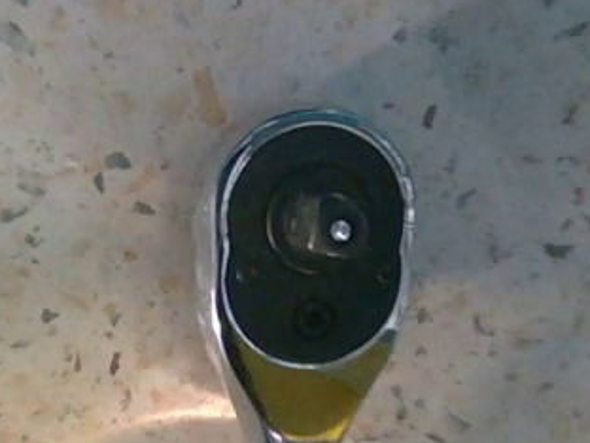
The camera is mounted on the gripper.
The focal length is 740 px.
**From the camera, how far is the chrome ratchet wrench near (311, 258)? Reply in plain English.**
Somewhere near 87 millimetres.

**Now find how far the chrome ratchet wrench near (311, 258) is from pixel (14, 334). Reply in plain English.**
44 millimetres

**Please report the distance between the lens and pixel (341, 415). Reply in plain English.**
Around 87 millimetres.

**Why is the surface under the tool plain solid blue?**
It isn't blue; the surface is pale with scattered darker and tan specks.

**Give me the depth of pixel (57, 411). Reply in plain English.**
102 millimetres from the camera.

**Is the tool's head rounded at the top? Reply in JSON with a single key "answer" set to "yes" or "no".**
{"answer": "yes"}

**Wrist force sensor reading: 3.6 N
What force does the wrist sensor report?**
3.6 N

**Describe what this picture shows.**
The shiny metal head of a ratchet wrench, with a dark oval face, lies on a pale speckled surface.

